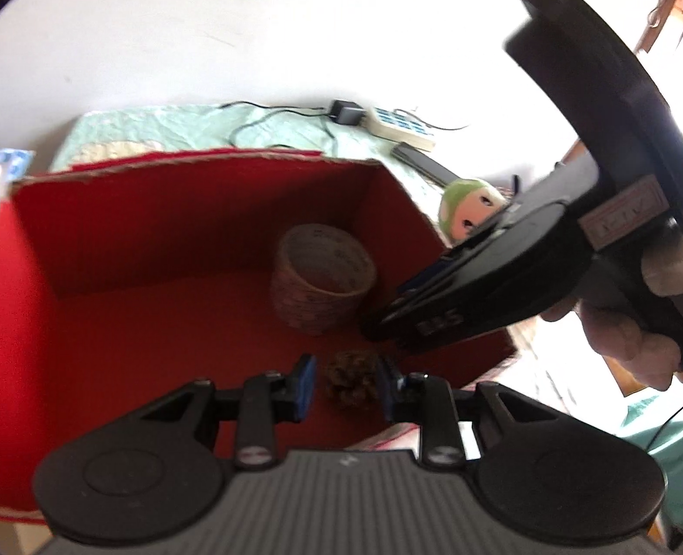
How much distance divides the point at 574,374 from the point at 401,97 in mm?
670

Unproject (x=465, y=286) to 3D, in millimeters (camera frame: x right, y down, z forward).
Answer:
(38, 3, 95)

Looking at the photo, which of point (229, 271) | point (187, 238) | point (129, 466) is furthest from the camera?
point (229, 271)

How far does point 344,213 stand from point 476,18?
670 mm

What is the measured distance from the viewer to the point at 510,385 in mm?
320

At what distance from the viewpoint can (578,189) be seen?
0.256 ft

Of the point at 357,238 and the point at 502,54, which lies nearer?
the point at 357,238

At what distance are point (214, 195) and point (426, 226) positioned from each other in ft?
0.51

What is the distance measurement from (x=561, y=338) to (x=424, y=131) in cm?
50.2

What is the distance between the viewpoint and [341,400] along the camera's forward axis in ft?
0.79

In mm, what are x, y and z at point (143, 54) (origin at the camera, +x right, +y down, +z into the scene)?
(-335, -374, 368)

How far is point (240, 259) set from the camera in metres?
0.28

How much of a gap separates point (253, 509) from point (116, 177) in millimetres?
202

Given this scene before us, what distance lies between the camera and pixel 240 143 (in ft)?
1.46

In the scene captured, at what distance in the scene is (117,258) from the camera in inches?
8.32

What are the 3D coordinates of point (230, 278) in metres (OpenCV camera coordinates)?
(-0.104, 0.000, 0.290)

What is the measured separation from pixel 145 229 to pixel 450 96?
2.583 feet

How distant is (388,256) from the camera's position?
0.27 m

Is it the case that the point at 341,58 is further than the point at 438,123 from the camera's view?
No

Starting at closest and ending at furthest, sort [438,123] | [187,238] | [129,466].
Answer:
[129,466] < [187,238] < [438,123]

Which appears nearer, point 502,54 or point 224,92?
point 224,92

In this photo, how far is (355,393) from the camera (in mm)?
233

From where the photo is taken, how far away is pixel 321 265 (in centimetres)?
32.6
